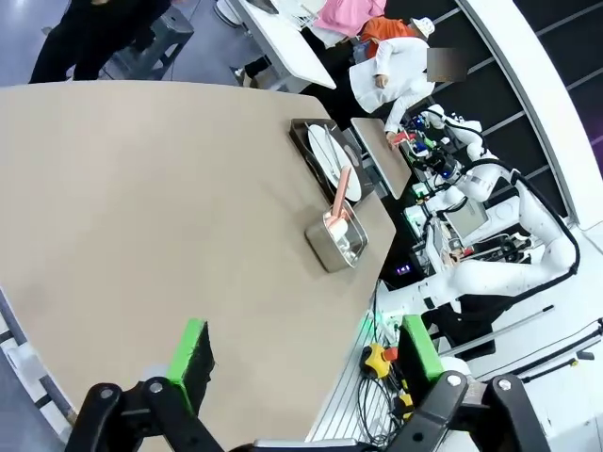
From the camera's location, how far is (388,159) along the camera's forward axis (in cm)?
249.7

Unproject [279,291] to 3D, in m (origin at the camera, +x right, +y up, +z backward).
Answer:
(-0.034, -0.097, -0.544)

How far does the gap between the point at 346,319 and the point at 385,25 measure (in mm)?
3128

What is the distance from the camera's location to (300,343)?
525 millimetres

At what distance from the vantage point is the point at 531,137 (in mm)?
3943

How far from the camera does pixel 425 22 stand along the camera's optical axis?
270.7 centimetres

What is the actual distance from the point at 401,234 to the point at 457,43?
3510 mm

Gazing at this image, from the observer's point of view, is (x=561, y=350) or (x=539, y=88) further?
(x=539, y=88)

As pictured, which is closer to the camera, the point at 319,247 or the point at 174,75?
the point at 319,247

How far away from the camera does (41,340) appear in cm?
23.0

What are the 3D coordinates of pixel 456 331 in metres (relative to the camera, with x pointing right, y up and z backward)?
(1.195, -0.771, -2.361)

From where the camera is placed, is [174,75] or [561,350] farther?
[174,75]

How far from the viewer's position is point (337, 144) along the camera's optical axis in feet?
3.561

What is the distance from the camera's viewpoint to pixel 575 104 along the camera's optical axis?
326.9 cm

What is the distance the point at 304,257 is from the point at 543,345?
124.26 inches

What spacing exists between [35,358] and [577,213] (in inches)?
211.90

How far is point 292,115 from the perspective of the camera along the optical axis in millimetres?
932

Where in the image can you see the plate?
(330, 160)
